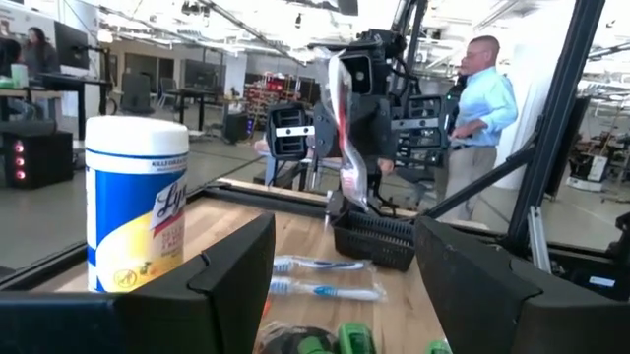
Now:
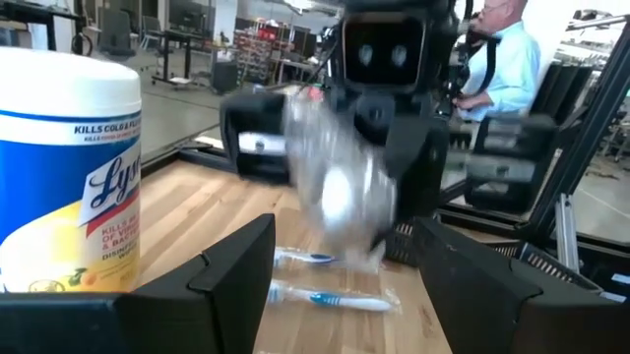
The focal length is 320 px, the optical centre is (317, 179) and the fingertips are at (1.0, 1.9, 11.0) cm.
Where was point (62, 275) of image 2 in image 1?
[136, 266]
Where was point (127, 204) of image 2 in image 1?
[178, 217]
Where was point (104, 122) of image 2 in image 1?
[168, 159]
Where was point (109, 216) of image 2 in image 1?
[167, 224]
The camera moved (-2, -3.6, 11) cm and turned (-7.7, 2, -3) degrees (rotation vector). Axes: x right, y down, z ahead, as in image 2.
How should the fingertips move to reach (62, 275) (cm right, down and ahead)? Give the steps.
Match in image 1: (136, 266)
Lens distortion: small
Without the rotation = (136, 266) rotated by (7.7, -2, 3) degrees = (123, 213)
Shift in y = 213 - 275 = -62 px
Pixels from centre = 213 - 179 = 34 px
Depth = (focal length * move down - pixels from centre * move ahead) / shift = (320 * (-3.6) - 34 * 11) / (-62) = (-1152 - 374) / (-62) = -1526 / (-62) = 24.6 cm
Right of the camera ~ -19.9 cm
Down from the camera ~ 7.5 cm
Offset = (right, down, depth) - fingertips = (-19.9, 7.5, 24.6) - (1.0, 1.9, 11.0) = (-20.9, 5.6, 13.6) cm
Between the fingers? no
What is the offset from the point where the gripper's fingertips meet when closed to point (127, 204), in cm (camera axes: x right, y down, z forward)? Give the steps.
Match in image 1: (178, 217)
Lens distortion: small
Without the rotation = (178, 217) rotated by (7.7, -2, 3) degrees = (165, 166)
Shift in x = 165 - 127 = 38 px
Pixels from centre = 165 - 317 = -152 px
Depth = (focal length * move right - pixels from centre * move ahead) / shift = (320 * (-2) - (-152) * 11) / 38 = (-640 - (-1672)) / 38 = 1032 / 38 = 27.2 cm
Right of the camera = (x - centre x) * depth / focal length = (127 - 317) * 27.2 / 320 = -16.1 cm
Down from the camera = (y - centre y) * depth / focal length = (204 - 179) * 27.2 / 320 = 2.1 cm
Offset = (right, down, depth) - fingertips = (-16.1, 2.1, 27.2) - (1.0, 1.9, 11.0) = (-17.1, 0.2, 16.2) cm
Between the fingers? no
